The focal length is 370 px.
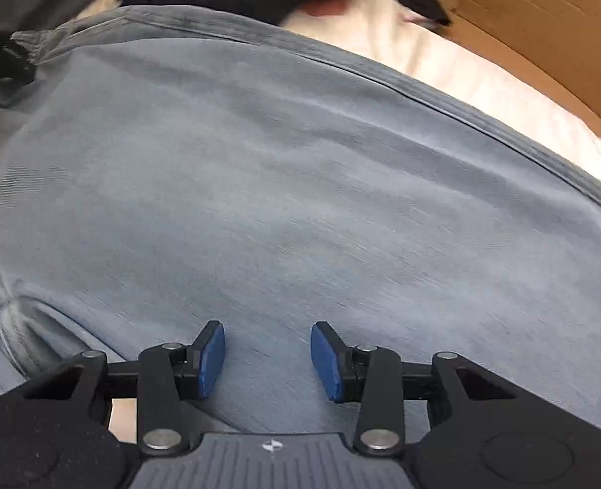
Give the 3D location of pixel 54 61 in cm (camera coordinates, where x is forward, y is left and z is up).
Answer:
(24.0, 21.1, 16.1)

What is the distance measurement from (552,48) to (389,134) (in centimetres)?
36.2

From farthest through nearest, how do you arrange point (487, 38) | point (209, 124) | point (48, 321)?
1. point (487, 38)
2. point (209, 124)
3. point (48, 321)

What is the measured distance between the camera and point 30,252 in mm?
155

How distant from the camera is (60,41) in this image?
256 millimetres

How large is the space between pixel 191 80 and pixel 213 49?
34 millimetres

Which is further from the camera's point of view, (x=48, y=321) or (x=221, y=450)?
(x=48, y=321)

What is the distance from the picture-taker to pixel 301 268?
16.9 centimetres

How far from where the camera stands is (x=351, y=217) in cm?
18.7

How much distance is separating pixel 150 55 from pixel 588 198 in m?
0.34

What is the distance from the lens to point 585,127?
258mm

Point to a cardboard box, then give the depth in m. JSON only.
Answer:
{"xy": [527, 6], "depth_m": 0.343}

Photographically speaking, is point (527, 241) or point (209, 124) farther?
point (209, 124)

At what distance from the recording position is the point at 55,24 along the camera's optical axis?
301 millimetres

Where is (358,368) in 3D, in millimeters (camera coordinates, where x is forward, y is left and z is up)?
(97, -16, -34)

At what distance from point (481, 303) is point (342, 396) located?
0.11 m

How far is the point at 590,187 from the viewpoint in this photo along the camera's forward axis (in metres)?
0.21

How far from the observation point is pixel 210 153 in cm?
20.1
